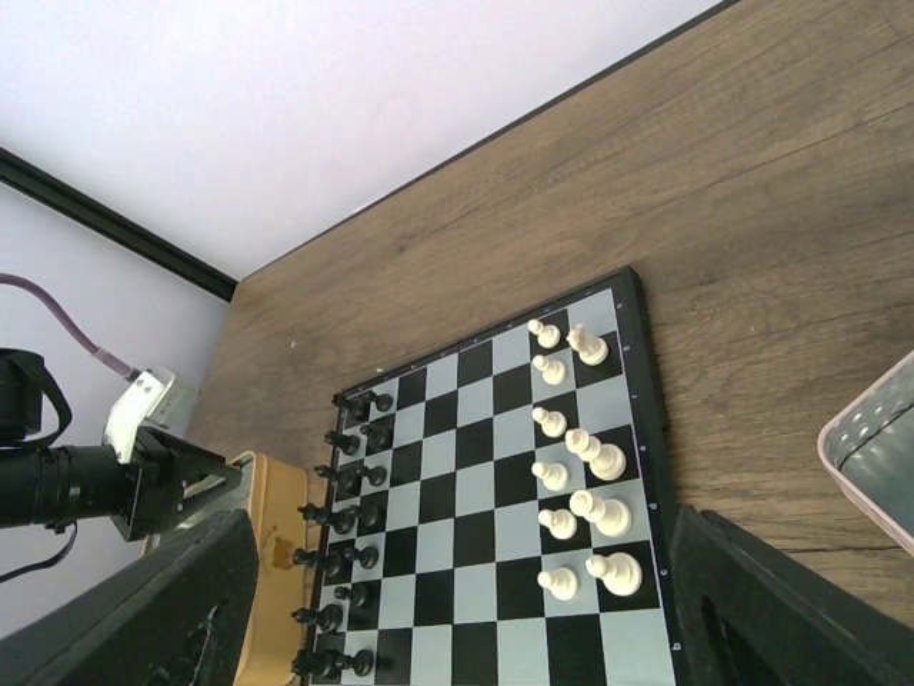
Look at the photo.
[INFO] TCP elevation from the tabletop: 22cm
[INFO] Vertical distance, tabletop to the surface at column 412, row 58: 10cm
